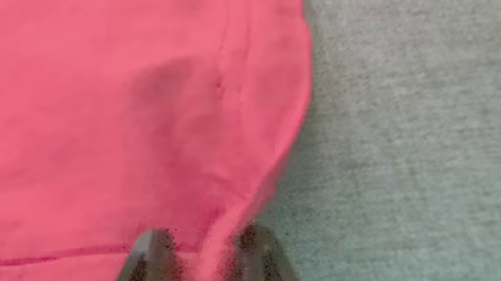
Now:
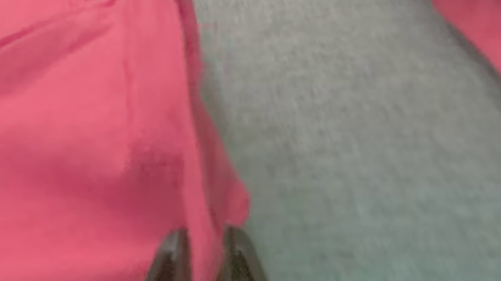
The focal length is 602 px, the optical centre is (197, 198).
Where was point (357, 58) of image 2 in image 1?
out of view
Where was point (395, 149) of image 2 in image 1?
out of view
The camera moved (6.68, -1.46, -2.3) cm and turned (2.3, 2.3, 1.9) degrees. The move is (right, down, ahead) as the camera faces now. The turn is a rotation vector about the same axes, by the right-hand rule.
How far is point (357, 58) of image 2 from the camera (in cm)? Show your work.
Same point in image 1: out of view, so can't triangulate
Depth ≈ 16.4 cm
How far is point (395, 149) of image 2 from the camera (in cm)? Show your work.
Same point in image 1: out of view, so can't triangulate
Depth ≈ 14.2 cm
